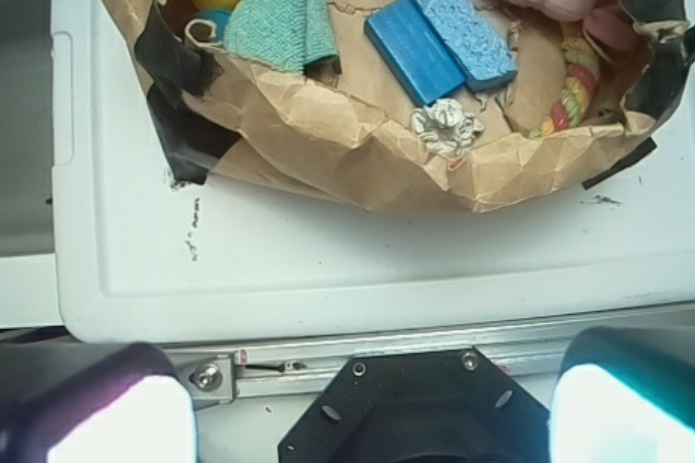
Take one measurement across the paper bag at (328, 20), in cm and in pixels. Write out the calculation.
Physical size: about 22.8 cm
Edge pixels: (115, 20), (685, 20)
Size in pixels = 685 - 115 = 570 px
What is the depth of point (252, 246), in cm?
29.3
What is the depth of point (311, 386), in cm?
29.3
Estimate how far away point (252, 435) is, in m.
0.296
